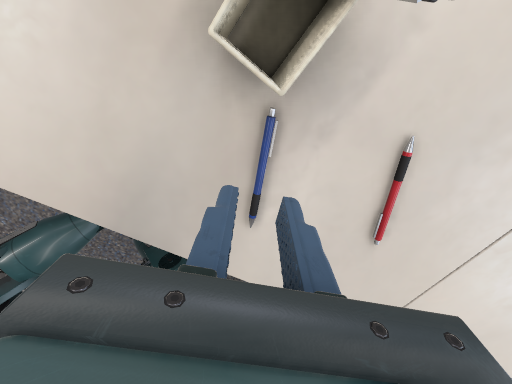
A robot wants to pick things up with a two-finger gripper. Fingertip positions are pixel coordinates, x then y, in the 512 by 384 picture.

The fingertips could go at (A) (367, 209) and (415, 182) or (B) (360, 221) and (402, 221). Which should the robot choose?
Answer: B

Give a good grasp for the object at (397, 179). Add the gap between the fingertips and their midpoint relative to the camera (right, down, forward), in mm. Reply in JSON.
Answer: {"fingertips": [[377, 195], [403, 195]], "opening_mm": 31, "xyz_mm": [157, 4, 281]}

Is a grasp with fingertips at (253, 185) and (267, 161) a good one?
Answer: No

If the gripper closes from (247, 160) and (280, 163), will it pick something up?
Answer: Yes

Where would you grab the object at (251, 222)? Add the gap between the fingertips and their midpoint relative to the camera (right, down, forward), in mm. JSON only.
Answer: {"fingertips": [[245, 171], [274, 175]], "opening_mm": 33, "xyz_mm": [4, -20, 263]}

